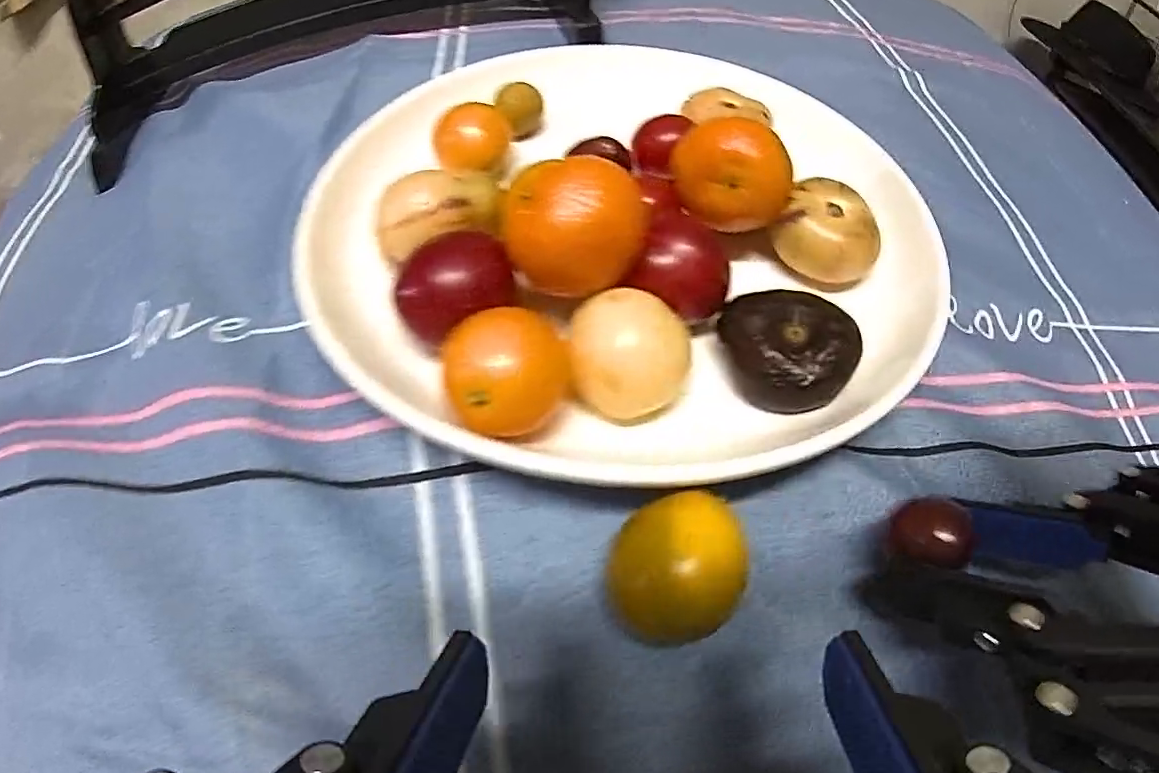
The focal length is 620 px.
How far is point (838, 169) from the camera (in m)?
0.256
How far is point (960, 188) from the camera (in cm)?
28.9
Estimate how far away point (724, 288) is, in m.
0.199
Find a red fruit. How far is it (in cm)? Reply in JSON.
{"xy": [455, 276], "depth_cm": 17.1}
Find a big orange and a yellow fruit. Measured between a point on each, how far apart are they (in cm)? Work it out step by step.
Big orange: pixel (505, 361), depth: about 15.7 cm
Yellow fruit: pixel (678, 560), depth: about 15.4 cm
Offset in the image plane: about 6.9 cm
Depth offset = 15.7 - 15.4 = 0.3 cm
Total distance = sqrt(offset in the image plane^2 + depth offset^2) = sqrt(6.9^2 + 0.3^2) = 6.9 cm
